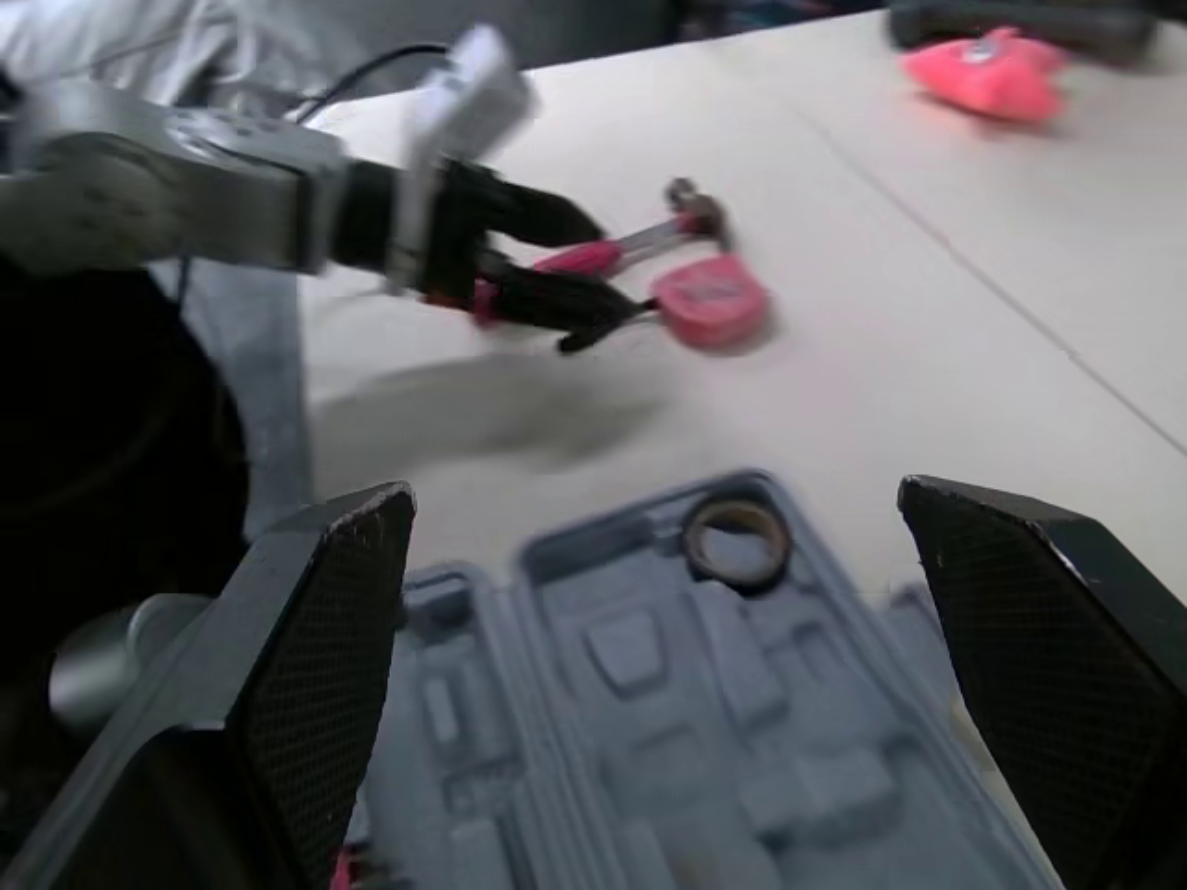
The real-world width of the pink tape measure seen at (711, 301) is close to 0.057 m.
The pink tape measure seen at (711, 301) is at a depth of 0.397 m.
